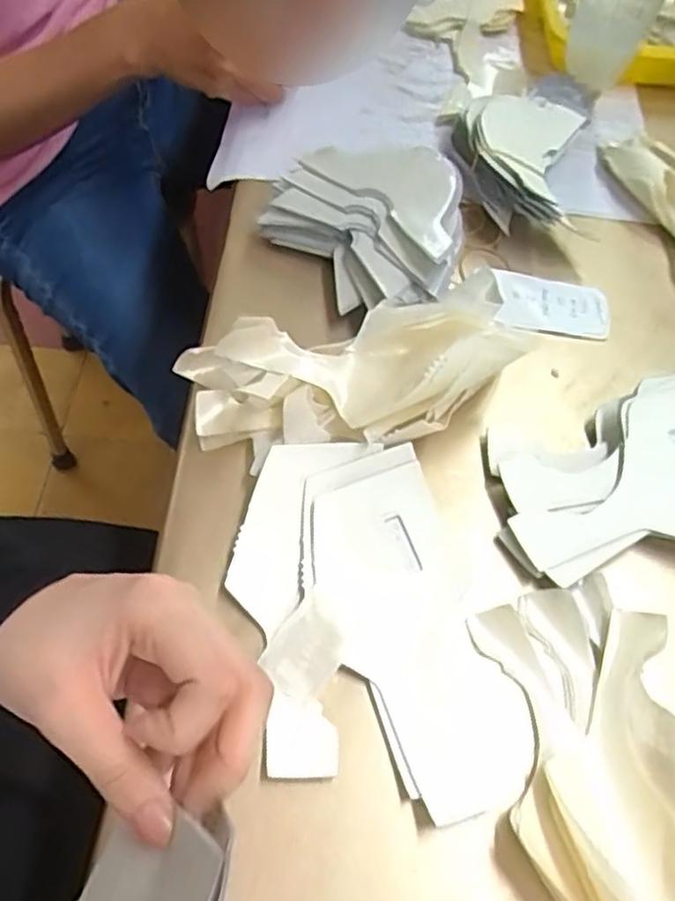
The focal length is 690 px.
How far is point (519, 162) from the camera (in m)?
0.520
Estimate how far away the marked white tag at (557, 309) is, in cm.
50.6
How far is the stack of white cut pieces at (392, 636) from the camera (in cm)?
36.8
